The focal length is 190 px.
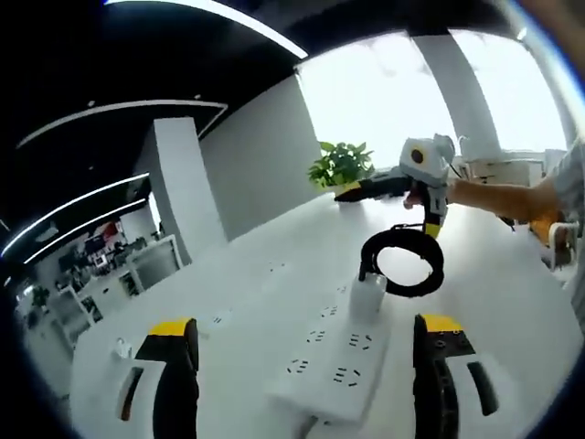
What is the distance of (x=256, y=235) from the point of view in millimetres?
957

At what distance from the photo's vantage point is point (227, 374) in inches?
7.44

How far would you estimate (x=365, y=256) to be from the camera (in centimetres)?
19.0

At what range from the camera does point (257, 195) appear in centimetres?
290.7

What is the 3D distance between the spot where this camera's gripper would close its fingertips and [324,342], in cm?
8.8

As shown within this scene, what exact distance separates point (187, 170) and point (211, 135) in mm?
1011

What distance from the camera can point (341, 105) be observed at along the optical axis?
194.1cm

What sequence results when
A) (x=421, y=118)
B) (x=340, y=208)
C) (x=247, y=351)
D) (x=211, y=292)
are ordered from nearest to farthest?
(x=247, y=351) → (x=211, y=292) → (x=340, y=208) → (x=421, y=118)

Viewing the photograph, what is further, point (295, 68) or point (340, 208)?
point (295, 68)

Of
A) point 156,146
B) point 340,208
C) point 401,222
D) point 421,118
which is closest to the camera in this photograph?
point 401,222

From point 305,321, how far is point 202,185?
290.0cm

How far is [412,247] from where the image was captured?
153 mm

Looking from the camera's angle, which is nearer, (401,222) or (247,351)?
(247,351)

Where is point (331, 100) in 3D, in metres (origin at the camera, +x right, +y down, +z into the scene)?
(0.371, -1.587, 1.965)

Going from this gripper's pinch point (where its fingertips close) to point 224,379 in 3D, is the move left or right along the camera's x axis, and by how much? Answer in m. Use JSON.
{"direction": "left", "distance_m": 0.097}

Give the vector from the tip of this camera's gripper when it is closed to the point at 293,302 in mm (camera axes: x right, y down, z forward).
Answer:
(-10, 78, 203)

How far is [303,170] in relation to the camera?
2.446 meters

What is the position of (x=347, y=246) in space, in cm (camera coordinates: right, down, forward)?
(12.2, 4.4, 49.6)

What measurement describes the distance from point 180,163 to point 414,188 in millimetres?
2912

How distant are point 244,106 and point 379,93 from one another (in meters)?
1.990

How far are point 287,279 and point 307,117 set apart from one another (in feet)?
7.663

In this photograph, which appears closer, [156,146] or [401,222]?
[401,222]

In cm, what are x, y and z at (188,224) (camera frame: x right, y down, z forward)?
(-157.5, -7.4, 239.0)

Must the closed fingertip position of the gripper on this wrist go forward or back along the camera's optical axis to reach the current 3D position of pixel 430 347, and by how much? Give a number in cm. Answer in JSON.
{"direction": "back", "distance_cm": 6.5}

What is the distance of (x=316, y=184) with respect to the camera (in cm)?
103.3

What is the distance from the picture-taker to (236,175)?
9.744ft

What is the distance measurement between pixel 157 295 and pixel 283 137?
2416mm
